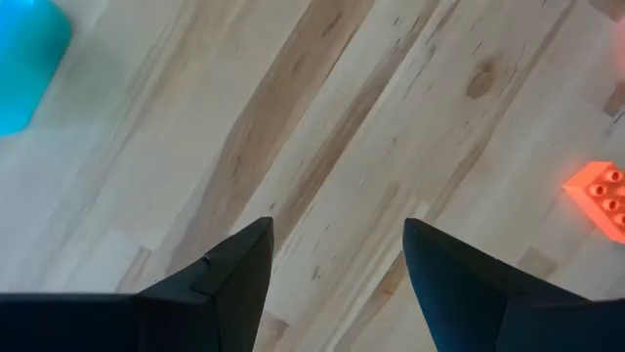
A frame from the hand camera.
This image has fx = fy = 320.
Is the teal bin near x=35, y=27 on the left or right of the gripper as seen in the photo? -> Left.
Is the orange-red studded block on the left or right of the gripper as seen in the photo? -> Right.
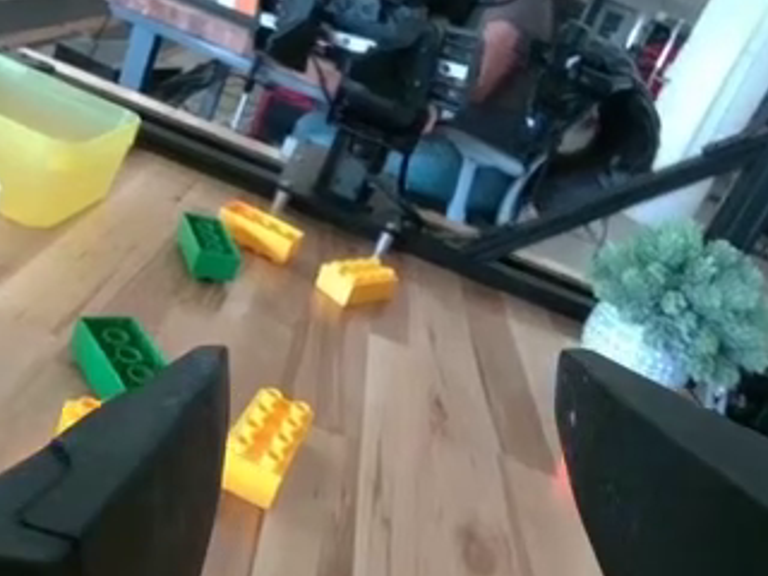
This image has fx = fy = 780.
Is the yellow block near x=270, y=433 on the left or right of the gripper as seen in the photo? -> Left.
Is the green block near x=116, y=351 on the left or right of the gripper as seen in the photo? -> Left.
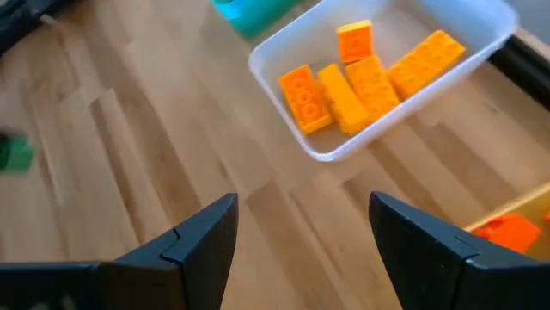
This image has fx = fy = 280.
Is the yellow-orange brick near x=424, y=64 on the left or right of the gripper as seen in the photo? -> Right.
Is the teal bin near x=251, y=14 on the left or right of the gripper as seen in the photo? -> Left.
